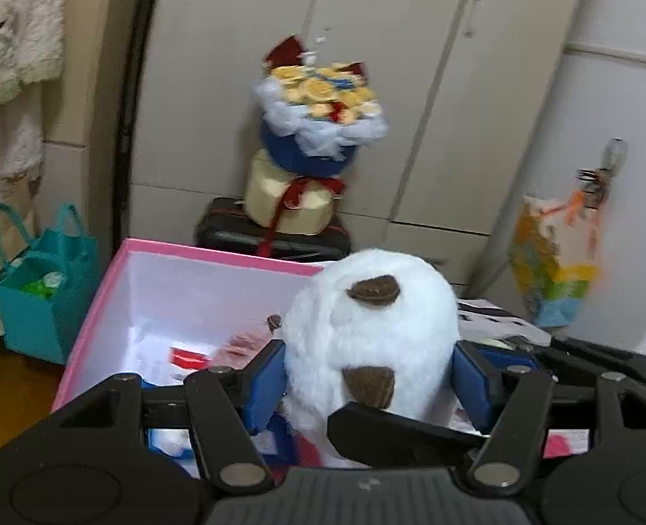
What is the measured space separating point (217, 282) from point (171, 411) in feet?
0.947

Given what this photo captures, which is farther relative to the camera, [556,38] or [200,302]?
[556,38]

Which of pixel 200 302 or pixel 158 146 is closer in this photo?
pixel 200 302

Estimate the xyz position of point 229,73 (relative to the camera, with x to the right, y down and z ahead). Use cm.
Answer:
(-22.2, -43.0, 91.8)

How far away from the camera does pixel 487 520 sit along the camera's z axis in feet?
0.158

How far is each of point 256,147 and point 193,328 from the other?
0.715 meters

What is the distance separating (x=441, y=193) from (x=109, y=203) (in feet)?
3.343

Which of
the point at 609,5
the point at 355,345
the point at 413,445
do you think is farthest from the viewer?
the point at 609,5

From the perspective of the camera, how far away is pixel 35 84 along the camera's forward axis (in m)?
0.868

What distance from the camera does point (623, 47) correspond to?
792 mm

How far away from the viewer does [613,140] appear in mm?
834

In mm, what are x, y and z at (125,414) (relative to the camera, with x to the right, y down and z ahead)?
(-40, 30, 77)

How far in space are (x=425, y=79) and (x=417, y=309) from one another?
0.997 metres

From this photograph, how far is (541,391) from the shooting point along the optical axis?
0.283 feet

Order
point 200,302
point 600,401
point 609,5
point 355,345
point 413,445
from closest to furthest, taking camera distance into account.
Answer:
point 600,401 < point 413,445 < point 355,345 < point 200,302 < point 609,5

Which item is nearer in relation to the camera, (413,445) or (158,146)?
(413,445)

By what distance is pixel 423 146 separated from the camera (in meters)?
1.098

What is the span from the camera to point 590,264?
80.3 centimetres

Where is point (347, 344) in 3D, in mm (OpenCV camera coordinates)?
(8, 26, 139)

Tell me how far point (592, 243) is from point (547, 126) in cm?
44.4

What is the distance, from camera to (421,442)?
0.353 ft

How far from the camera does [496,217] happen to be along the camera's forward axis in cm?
126.3

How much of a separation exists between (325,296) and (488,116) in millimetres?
1106
